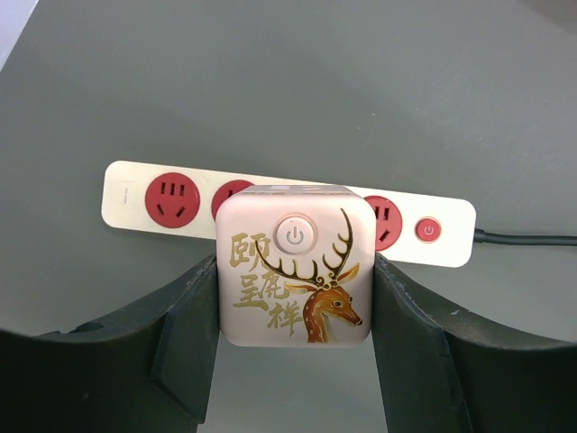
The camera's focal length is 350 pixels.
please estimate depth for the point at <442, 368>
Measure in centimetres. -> 7.1 cm
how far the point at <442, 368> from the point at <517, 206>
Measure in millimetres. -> 232 mm
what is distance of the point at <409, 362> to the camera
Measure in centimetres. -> 9.1 cm
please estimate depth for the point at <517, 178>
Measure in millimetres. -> 256 mm
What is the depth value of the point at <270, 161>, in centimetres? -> 25.8 cm
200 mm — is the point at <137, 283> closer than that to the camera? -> no
